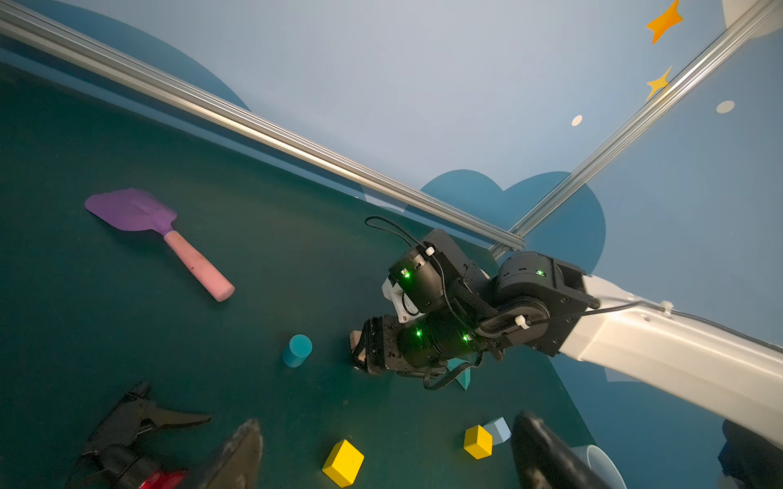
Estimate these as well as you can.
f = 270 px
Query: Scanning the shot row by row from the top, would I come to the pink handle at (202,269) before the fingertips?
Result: Yes
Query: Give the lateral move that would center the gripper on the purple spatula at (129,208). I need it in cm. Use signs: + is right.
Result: -30.8
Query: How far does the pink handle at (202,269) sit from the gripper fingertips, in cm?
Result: 33.5
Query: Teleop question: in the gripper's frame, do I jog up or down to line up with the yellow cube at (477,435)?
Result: down
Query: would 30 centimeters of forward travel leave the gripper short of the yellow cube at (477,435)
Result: No
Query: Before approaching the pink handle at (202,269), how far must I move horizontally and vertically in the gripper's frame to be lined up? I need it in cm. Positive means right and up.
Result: -22.1, -6.0
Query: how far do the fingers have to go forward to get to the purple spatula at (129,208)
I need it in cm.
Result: 27.3
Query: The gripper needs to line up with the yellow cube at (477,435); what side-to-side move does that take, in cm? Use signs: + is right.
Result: +14.7
